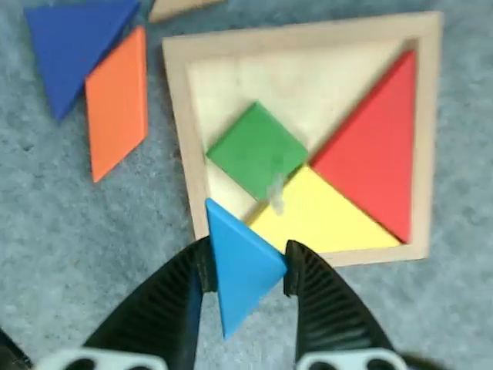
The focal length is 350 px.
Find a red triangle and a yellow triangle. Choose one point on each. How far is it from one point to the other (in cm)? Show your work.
Red triangle: pixel (377, 158), depth ≈ 16.7 cm
Yellow triangle: pixel (320, 216), depth ≈ 17.6 cm
Offset in the image plane ≈ 3.9 cm
Depth offset = 17.6 - 16.7 = 0.9 cm
Straight-line distance = sqrt(offset in the image plane^2 + depth offset^2) = sqrt(3.9^2 + 0.9^2) = 4.0 cm
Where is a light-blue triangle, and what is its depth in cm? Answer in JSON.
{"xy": [235, 289], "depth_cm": 11.8}
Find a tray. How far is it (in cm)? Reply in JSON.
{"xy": [304, 35], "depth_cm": 15.1}
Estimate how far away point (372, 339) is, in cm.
8.1
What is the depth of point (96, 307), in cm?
20.0
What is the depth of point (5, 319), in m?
0.202
